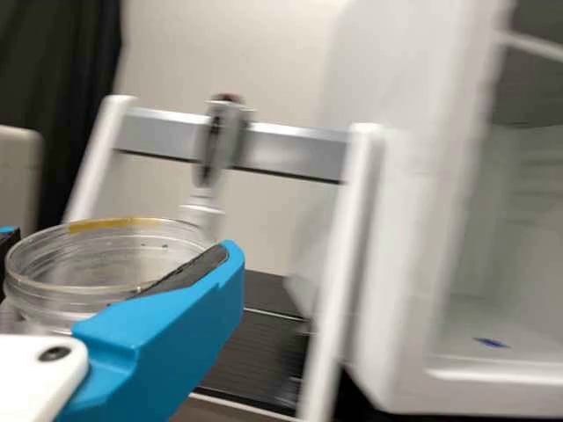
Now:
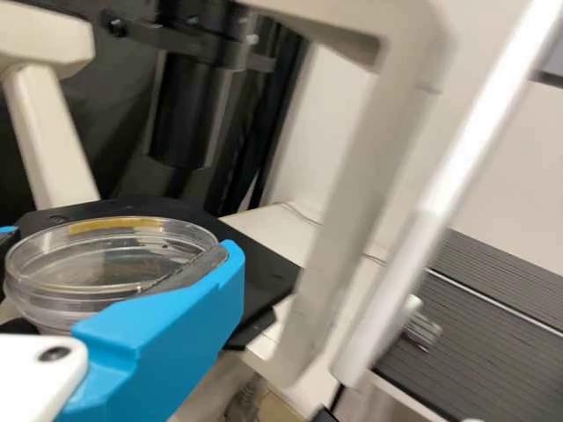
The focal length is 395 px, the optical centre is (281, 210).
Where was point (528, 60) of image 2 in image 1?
[105, 136]
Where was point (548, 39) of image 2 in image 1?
[114, 122]
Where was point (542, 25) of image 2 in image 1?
[110, 115]
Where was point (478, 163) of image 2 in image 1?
[88, 199]
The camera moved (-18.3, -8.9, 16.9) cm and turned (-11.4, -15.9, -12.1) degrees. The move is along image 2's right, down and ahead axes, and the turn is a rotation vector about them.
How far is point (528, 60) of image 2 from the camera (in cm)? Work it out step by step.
Match in image 1: (105, 136)
Lens distortion: small
Corrected for the turn = (105, 136) rotated by (11.4, 15.9, 12.1) degrees = (244, 35)
Shift in x = 244 - 528 = -284 px
Pixels from centre = 244 - 281 = -37 px
Depth = (focal length · move right - pixels from centre · move ahead) / shift = (395 · (-18.3) - (-37) · 16.9) / (-284) = (-7228.5 - (-625.3)) / (-284) = -6603.2 / (-284) = 23.3 cm
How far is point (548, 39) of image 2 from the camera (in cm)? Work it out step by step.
Match in image 1: (114, 122)
Lens distortion: small
Corrected for the turn = (114, 122) rotated by (11.4, 15.9, 12.1) degrees = (255, 21)
Shift in x = 255 - 548 = -293 px
Pixels from centre = 255 - 281 = -26 px
Depth = (focal length · move right - pixels from centre · move ahead) / shift = (395 · (-18.3) - (-26) · 16.9) / (-293) = (-7228.5 - (-439.4)) / (-293) = -6789.1 / (-293) = 23.2 cm
